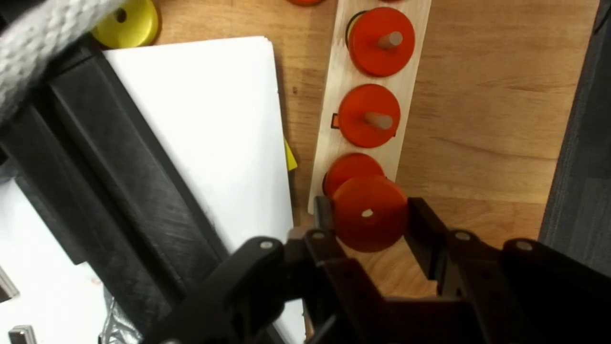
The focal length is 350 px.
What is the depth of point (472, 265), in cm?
10.1
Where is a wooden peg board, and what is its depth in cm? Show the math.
Location: (344, 77)
Edge pixels: (323, 99), (408, 112)
Size in the image = sqrt((408 - 323)**2 + (112 - 99)**2) = 86 px
Physical size ~ 5.3 cm
Depth = focal length * physical size / size in the image = 350 * 5.3 / 86 = 21.6 cm
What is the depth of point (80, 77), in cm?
16.8
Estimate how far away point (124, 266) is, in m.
0.19
